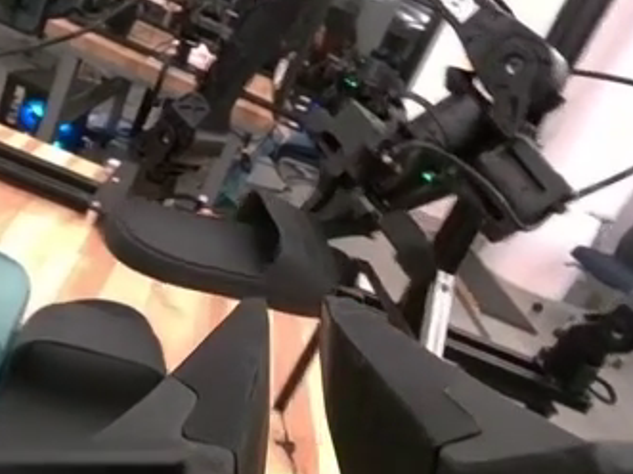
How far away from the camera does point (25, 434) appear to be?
11.59 inches

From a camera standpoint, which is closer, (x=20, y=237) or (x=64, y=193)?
(x=20, y=237)

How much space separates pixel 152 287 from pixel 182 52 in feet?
5.02

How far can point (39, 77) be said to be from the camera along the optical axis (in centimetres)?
245.3

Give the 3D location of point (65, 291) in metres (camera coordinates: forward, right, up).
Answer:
(0.564, -0.238, -0.052)

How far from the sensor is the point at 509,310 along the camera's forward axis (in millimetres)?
4187

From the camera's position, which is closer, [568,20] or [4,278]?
[4,278]

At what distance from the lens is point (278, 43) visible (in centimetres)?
67.2

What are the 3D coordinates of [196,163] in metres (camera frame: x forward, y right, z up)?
(0.717, -0.143, 0.087)

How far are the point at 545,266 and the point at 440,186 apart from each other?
4062 millimetres

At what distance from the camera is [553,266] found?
435.4 cm

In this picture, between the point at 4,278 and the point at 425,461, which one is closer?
the point at 425,461

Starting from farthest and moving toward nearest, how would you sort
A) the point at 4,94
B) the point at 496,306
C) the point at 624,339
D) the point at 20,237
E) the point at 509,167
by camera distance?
the point at 496,306, the point at 4,94, the point at 624,339, the point at 20,237, the point at 509,167

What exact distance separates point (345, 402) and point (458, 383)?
2.1 cm

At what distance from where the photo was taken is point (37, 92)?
242.6 cm

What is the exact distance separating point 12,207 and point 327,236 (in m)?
0.36

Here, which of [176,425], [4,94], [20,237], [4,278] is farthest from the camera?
[4,94]

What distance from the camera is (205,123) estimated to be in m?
0.69

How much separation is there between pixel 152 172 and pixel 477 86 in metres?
0.38

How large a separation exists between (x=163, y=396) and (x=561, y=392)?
0.91 m

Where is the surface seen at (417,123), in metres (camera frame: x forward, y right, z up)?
(0.546, 0.085, 0.098)

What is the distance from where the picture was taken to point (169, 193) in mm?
738

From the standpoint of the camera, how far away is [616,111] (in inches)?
154.79
